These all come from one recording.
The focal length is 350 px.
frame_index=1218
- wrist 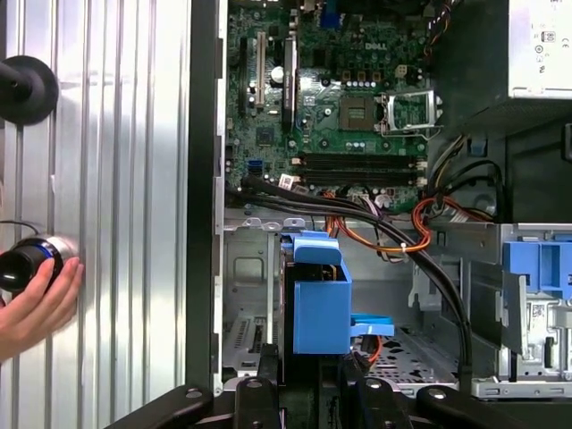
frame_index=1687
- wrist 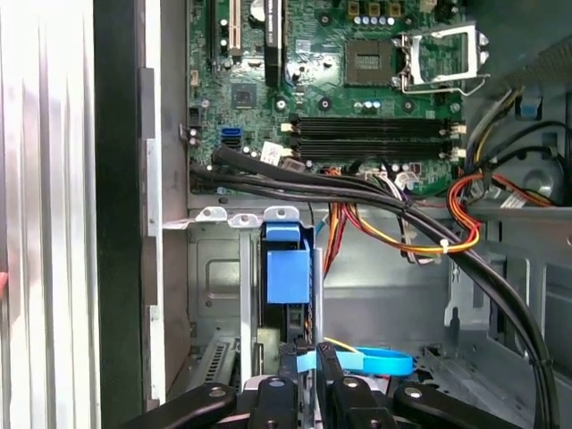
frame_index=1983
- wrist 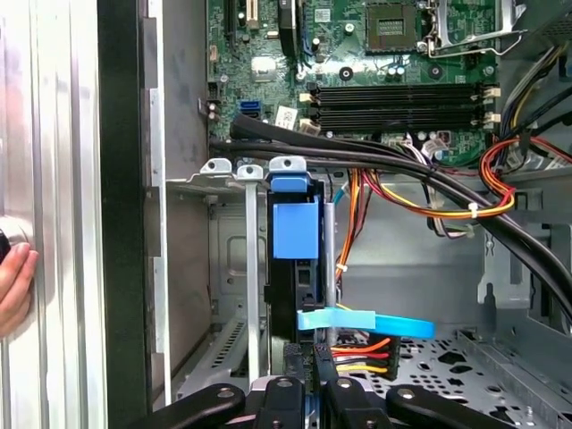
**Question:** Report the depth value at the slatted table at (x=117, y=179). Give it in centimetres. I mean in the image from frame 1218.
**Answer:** 43.5 cm

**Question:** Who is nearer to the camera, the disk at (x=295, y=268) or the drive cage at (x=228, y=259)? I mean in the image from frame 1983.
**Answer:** the disk

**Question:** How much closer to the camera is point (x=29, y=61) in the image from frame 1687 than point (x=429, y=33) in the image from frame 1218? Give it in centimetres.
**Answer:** 11.2 cm

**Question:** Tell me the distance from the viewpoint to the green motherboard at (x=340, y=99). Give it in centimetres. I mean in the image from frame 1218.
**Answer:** 42.6 cm

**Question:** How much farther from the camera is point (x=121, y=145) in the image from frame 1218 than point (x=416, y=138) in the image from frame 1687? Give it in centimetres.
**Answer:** 12.1 cm

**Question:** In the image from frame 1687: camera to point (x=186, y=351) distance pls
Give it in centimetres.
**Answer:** 28.8 cm

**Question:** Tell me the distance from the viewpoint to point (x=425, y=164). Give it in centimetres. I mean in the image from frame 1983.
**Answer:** 25.0 cm

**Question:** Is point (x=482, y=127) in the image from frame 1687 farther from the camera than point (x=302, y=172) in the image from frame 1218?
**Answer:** nope

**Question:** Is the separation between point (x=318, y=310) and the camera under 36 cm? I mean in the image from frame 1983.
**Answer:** yep

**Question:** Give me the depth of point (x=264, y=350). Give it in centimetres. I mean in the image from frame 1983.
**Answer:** 17.7 cm

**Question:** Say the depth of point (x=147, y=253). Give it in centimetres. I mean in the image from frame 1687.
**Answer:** 16.1 cm

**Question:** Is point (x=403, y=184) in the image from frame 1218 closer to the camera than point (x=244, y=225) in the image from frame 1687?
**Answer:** nope

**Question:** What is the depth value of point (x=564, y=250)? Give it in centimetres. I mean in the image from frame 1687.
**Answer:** 20.9 cm

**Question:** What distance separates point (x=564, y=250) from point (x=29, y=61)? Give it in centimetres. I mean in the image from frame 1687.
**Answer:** 44.4 cm

